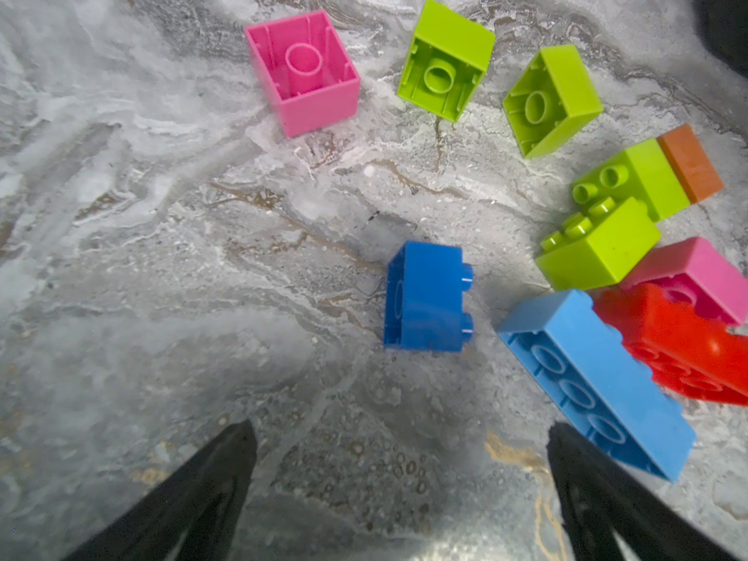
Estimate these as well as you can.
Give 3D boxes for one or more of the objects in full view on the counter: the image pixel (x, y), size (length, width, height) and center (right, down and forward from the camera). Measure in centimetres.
pink toy brick: [302, 65]; [3.7, 3.5, 2.5]; [-2.7, -7.4, 12.5] cm

